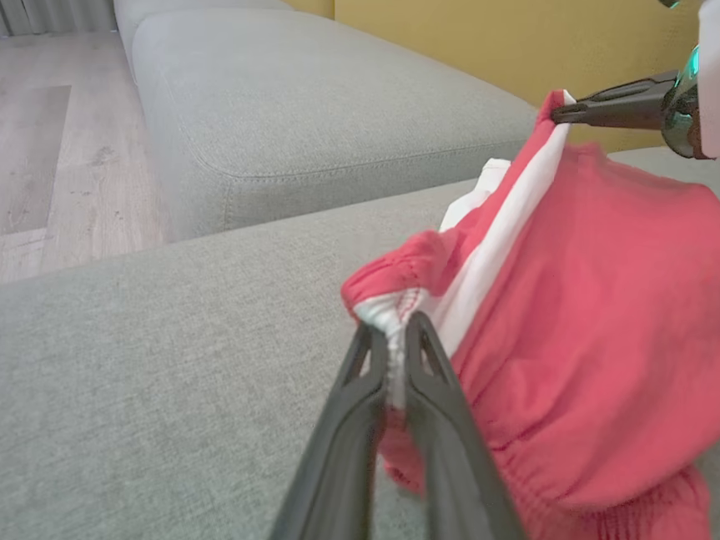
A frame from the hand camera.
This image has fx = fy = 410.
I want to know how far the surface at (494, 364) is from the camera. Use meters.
0.130 meters

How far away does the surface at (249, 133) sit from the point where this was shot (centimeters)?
47.9 centimeters

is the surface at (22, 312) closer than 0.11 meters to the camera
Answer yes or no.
no

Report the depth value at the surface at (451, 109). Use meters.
0.565 meters

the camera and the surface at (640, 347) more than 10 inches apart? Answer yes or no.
no

